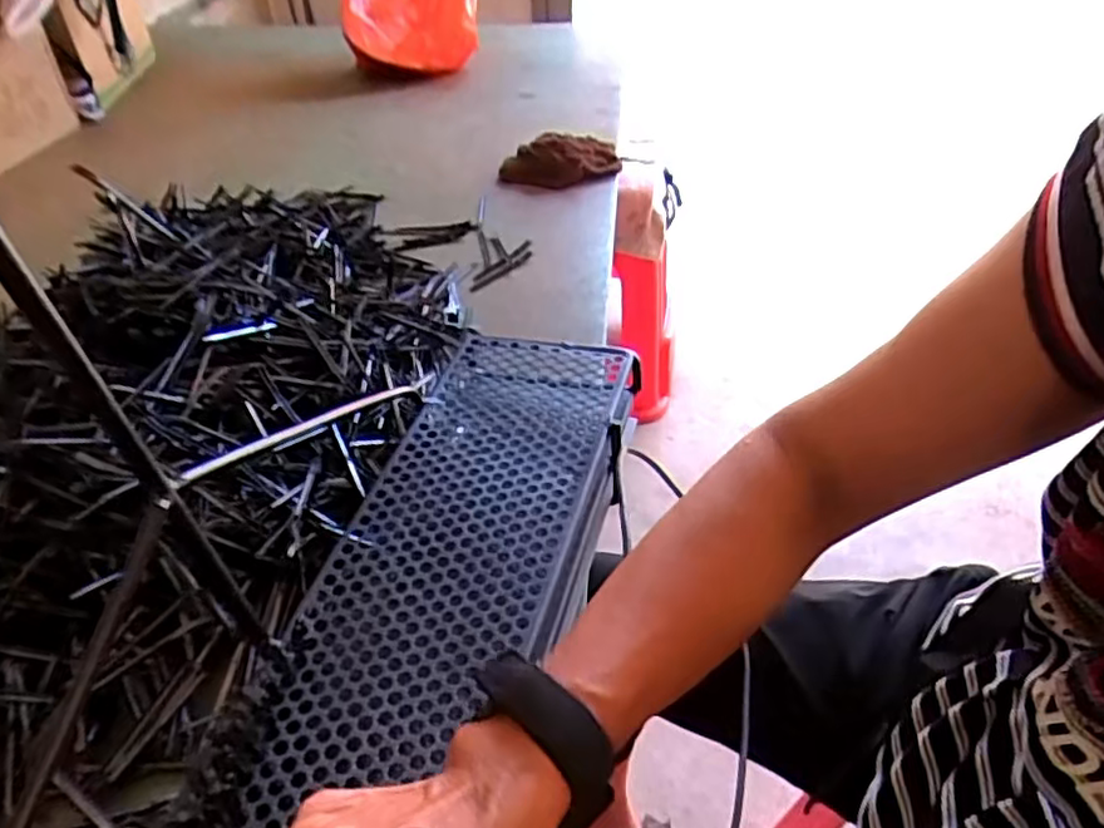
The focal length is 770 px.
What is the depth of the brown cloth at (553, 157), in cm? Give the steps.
Edge pixels: (508, 156), (620, 170)
True size: about 14.5 cm
Size in the image = sqrt((620 - 508)^2 + (170 - 156)^2) = 113 px
Depth = focal length * true size / size in the image = 770 * 14.5 / 113 = 98.8 cm
